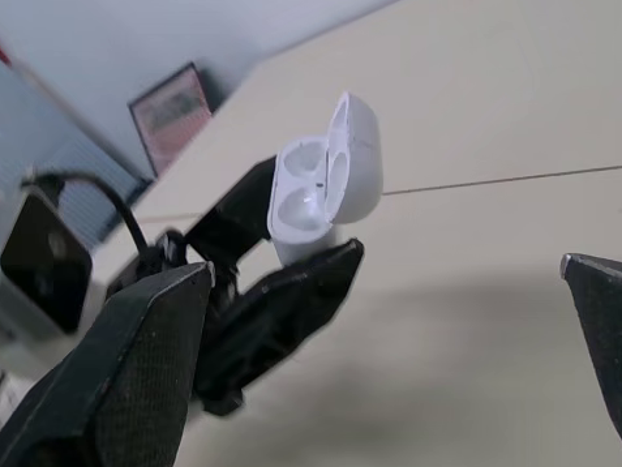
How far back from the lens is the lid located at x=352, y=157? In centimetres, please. 15.2 centimetres
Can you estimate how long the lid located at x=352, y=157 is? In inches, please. 1.6 inches
